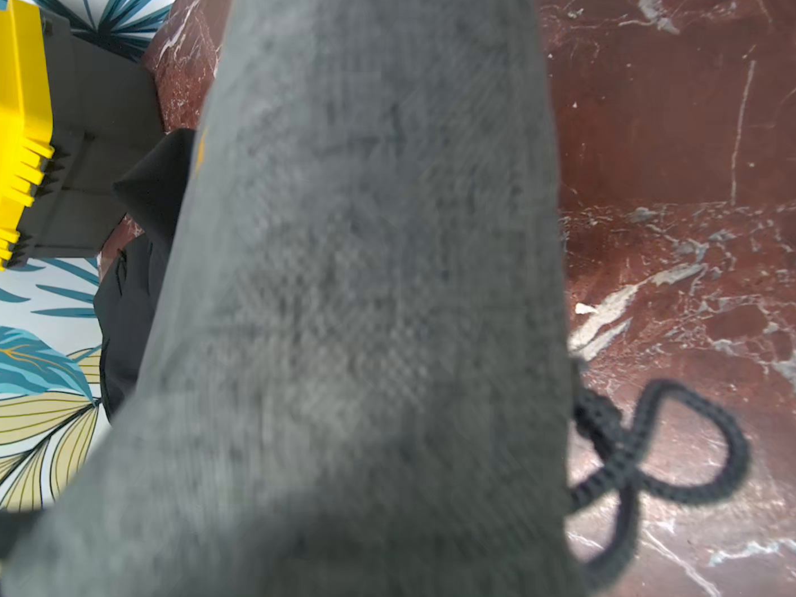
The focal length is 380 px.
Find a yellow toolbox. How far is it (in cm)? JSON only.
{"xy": [59, 110], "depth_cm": 42.4}
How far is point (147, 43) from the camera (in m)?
0.602
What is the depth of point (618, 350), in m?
0.206
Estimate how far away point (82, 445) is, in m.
0.677
